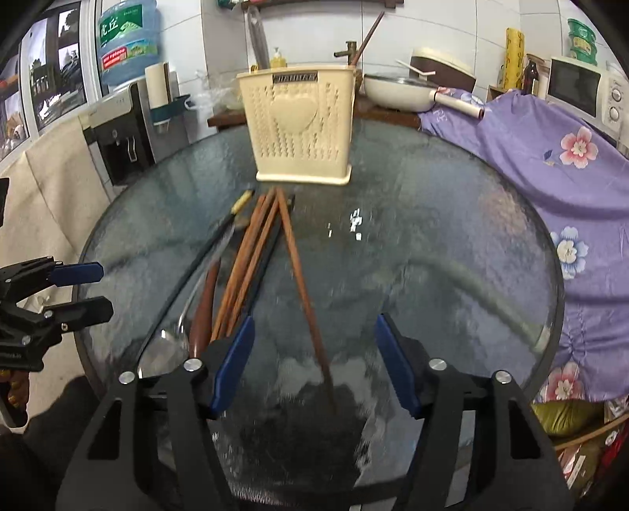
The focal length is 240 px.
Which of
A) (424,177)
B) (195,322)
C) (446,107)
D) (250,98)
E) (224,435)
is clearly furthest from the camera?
(446,107)

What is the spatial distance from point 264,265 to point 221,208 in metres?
0.129

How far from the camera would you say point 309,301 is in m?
0.186

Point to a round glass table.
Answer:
[432,236]

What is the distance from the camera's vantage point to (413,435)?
0.109 meters

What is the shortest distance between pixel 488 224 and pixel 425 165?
17.2 cm

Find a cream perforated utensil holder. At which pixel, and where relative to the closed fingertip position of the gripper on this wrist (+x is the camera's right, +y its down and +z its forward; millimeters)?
(300,125), offset (-17, -194, 139)

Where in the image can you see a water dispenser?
(122, 129)

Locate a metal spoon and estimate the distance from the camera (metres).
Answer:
[165,350], 0.142 metres

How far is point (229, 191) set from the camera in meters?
0.322

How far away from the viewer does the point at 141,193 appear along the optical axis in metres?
0.357

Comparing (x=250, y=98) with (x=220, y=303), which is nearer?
(x=220, y=303)

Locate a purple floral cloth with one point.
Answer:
(550, 157)

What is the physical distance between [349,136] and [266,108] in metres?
0.110

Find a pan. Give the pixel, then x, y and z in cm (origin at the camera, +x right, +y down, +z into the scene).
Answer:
(397, 94), at (28.0, -53.5, 64.9)

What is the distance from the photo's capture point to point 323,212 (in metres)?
0.273

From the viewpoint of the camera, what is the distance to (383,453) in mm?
103

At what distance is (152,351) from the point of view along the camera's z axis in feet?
0.449

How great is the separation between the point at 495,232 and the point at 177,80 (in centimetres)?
118.1

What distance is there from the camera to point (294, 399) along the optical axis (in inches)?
5.23

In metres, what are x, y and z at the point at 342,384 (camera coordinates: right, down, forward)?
(0.019, 0.084, 0.139)

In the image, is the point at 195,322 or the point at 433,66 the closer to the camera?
the point at 195,322

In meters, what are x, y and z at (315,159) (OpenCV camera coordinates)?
(0.002, -0.124, 0.300)
